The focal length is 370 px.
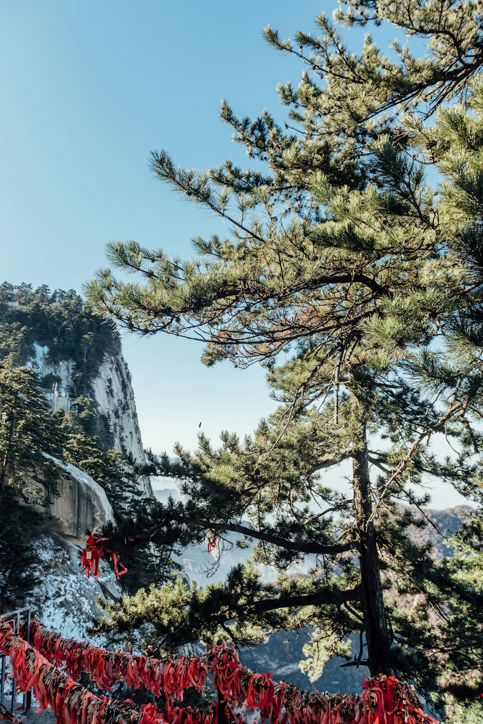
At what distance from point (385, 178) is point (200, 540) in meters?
4.63

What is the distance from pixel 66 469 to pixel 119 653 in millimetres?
15092

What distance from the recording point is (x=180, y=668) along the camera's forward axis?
3.55 m

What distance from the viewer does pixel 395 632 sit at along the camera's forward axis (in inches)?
268

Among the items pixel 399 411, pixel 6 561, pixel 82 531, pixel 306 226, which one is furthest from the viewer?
pixel 82 531

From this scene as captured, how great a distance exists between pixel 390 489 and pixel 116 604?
4.91 metres

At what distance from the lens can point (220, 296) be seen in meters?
3.74

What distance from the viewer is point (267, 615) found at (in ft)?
19.5

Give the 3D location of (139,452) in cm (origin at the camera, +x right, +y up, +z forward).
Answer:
(-1465, -1292, 5256)

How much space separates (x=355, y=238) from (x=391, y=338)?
0.86m

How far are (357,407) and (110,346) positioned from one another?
4978cm

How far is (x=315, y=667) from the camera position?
7.70 m

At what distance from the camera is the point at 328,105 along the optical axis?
518 cm

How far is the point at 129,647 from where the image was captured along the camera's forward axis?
4.95m

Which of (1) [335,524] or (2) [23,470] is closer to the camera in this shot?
(1) [335,524]

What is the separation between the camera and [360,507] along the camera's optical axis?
22.5 ft

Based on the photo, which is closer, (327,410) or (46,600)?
(327,410)

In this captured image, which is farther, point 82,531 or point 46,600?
point 82,531

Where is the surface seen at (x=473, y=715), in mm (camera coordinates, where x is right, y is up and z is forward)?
(4755, -7238, 7508)

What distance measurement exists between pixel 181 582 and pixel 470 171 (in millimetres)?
6347

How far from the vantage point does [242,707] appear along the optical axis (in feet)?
9.90

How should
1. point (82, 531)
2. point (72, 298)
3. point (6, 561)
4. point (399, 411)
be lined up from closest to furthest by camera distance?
point (399, 411) < point (6, 561) < point (82, 531) < point (72, 298)

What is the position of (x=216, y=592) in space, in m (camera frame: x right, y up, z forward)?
(-0.37, -3.40, 5.40)
